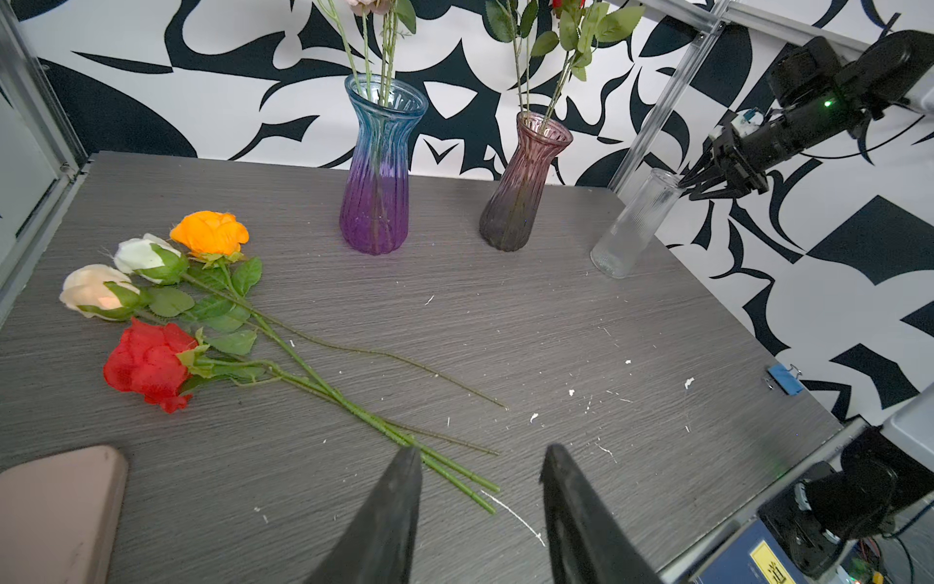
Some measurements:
Relative to my fingers, the big leaf located at column 170, row 301 is on my left.
The left/right displacement of the red bloom located at column 144, row 368 relative to the tool tip is 11 in to the left.
In the gripper's forward direction, the gap from the tips to the red bloom located at column 144, row 368 measures 6 in.
